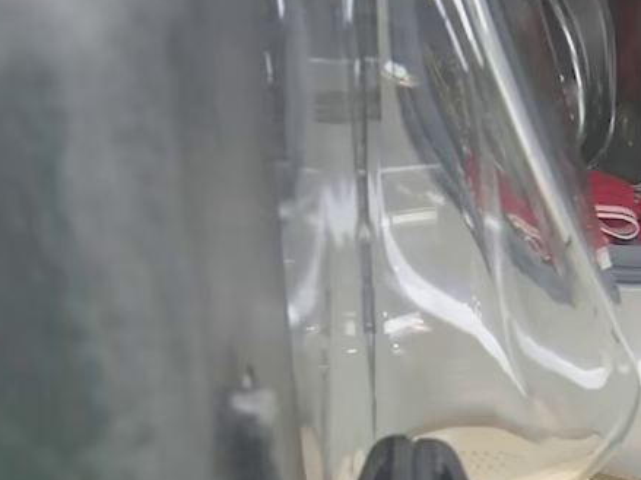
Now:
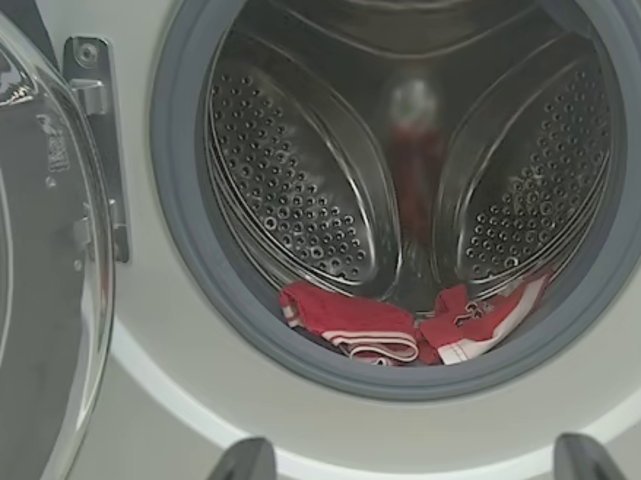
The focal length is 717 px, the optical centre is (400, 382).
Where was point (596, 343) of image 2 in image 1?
out of view
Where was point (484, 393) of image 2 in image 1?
out of view
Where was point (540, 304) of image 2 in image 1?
out of view
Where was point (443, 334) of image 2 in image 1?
out of view
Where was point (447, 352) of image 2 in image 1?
out of view
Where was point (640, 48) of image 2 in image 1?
out of view
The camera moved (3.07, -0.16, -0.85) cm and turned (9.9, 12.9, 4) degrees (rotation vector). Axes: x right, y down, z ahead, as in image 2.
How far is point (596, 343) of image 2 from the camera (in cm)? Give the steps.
Match in image 1: out of view, so can't triangulate
Estimated depth ≈ 51.6 cm
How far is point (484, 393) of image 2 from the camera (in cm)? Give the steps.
Match in image 1: out of view, so can't triangulate
Estimated depth ≈ 53.7 cm
